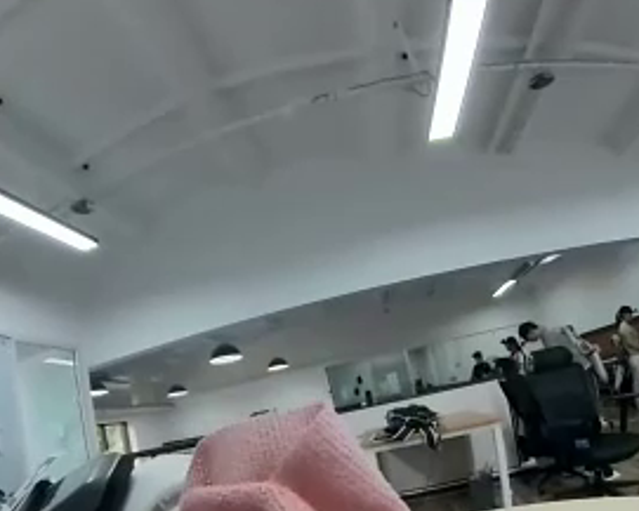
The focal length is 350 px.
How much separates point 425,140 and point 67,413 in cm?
498.6

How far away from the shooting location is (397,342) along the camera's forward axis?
542.1 centimetres

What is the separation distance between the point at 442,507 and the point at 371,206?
3.016m

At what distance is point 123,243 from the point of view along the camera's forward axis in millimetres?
4107

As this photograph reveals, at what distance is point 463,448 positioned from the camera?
108.10 inches

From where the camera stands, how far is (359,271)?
3.655 m

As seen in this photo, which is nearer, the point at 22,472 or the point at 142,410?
the point at 22,472

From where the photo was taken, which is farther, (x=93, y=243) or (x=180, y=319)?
(x=180, y=319)

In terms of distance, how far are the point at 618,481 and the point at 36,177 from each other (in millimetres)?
5365

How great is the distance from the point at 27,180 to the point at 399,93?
3.524 meters

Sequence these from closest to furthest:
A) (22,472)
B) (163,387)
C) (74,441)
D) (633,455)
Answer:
1. (633,455)
2. (22,472)
3. (74,441)
4. (163,387)

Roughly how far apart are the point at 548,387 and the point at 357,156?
3038mm

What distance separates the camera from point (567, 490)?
191.0 cm

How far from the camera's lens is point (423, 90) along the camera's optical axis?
2.637 meters

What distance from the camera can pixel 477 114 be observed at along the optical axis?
11.763ft

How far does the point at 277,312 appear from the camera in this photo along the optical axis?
3.623m

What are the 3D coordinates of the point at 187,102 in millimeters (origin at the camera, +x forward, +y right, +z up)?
(3079, -1109, 1371)

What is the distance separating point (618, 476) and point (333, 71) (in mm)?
4036

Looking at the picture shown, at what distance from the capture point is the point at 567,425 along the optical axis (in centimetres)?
186.7

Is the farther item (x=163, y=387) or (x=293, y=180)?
(x=163, y=387)

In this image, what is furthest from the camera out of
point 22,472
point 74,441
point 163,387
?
point 163,387

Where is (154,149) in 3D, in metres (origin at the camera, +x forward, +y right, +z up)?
(3.386, -1.553, 1.084)

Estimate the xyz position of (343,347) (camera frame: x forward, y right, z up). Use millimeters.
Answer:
(5383, 371, -1399)
